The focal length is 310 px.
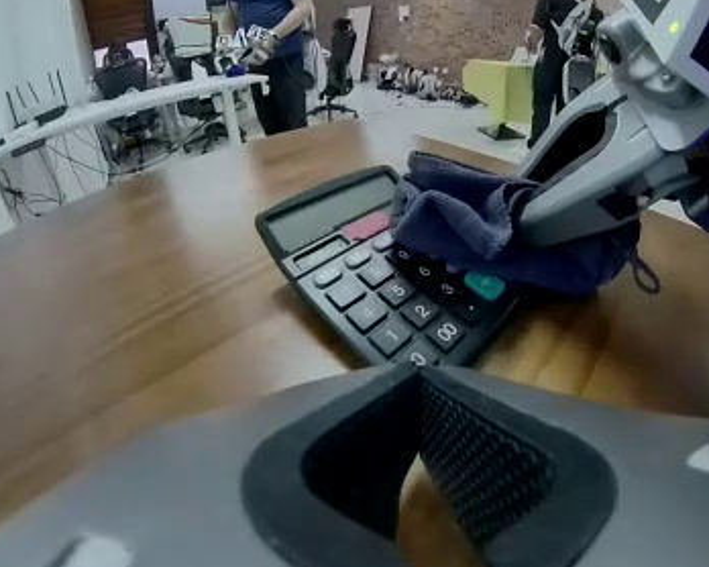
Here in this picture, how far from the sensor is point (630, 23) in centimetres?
7.0

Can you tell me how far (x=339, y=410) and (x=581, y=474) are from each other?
6.0 centimetres

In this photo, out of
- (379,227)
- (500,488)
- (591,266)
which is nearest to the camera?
(500,488)

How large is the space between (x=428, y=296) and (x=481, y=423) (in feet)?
0.340

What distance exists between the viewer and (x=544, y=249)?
0.152 m

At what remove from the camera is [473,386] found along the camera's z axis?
93 mm

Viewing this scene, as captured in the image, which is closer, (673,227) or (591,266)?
(591,266)

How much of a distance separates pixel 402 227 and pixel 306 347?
9.1cm

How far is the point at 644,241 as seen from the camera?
21.0 cm

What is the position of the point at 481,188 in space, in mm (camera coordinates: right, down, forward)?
(69, -51, 152)

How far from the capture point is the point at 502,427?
7.0cm

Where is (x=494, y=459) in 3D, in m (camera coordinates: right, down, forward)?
(0.035, 0.048, 0.073)

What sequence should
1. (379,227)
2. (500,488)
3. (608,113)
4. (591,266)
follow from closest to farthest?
(500,488) < (608,113) < (591,266) < (379,227)

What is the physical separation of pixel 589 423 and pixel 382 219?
0.177 metres

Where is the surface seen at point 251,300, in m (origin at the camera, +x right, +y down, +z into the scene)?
(-0.073, 0.013, 0.221)

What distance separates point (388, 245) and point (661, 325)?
201 millimetres

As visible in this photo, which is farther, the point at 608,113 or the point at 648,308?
the point at 648,308

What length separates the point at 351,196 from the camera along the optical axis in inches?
8.76

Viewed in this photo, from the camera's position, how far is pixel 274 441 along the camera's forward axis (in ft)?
0.241

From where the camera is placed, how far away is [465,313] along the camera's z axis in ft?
0.550

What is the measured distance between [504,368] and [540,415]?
96mm

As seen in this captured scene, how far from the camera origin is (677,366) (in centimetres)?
12.9

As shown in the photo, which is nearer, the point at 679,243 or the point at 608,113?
the point at 608,113
